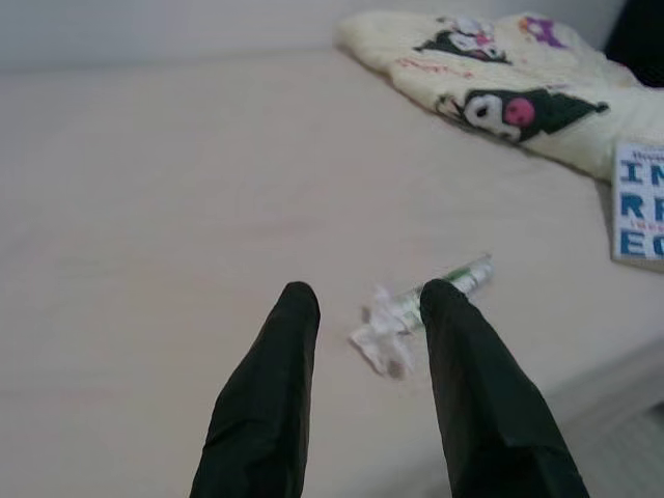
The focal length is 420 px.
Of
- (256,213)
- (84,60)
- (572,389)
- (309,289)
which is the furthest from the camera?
(84,60)

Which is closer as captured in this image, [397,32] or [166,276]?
[166,276]

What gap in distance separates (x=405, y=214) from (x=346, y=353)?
0.22 metres

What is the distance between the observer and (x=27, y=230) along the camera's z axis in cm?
46.7

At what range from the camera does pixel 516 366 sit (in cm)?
7.6

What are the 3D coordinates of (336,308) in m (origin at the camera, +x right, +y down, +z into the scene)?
(0.003, 0.060, 0.417)

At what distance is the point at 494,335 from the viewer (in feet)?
0.27

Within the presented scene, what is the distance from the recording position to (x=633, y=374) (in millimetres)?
425

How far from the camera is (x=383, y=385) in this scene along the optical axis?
1.186 feet

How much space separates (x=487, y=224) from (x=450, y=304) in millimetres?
482

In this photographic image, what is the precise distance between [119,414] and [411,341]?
25.1 centimetres

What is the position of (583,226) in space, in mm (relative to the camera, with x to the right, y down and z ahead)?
(326, -26, 550)

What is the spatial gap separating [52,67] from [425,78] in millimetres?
713

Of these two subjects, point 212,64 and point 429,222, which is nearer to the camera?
point 429,222

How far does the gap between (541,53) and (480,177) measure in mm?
524

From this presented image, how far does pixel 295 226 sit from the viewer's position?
507mm

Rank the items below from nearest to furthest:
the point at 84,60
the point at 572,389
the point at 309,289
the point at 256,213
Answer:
the point at 309,289 < the point at 572,389 < the point at 256,213 < the point at 84,60

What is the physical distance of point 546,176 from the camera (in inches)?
25.06

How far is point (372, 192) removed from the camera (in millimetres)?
572

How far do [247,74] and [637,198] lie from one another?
0.70 metres

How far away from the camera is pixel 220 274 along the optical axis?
44.2 centimetres

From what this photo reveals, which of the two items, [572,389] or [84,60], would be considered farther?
[84,60]

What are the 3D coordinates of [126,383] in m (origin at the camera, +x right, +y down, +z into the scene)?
(-0.171, 0.112, 0.346)
